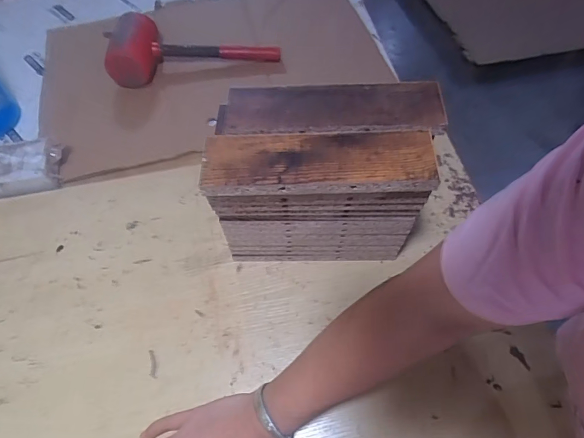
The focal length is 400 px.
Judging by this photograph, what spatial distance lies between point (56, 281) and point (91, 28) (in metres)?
0.566

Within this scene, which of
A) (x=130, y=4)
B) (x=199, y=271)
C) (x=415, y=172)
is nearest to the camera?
(x=415, y=172)

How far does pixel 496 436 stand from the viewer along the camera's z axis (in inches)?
16.66

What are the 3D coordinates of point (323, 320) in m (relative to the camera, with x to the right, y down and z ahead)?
(0.039, 0.126, 0.495)

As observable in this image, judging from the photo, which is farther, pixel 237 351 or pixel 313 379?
pixel 237 351

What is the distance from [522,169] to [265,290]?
2.066 m

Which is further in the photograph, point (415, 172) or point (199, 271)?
point (199, 271)

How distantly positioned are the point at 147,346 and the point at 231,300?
0.372ft

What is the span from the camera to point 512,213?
0.828 ft

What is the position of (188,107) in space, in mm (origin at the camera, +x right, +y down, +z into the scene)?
(-201, -216, 774)

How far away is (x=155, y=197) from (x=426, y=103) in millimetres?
412

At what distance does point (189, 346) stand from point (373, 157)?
0.315 m

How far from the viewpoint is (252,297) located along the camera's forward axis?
0.515 meters

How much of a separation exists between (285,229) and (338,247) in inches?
3.12

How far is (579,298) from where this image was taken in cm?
23.7

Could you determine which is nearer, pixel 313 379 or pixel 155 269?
pixel 313 379

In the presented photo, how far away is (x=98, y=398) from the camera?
0.464 meters

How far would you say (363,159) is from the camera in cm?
36.5

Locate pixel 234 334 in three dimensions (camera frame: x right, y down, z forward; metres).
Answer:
(-0.071, 0.142, 0.492)

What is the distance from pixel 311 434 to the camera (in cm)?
43.2

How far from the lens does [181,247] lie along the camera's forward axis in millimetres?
559

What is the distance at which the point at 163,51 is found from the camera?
29.94 inches

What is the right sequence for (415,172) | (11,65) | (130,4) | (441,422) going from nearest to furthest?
(415,172) → (441,422) → (11,65) → (130,4)
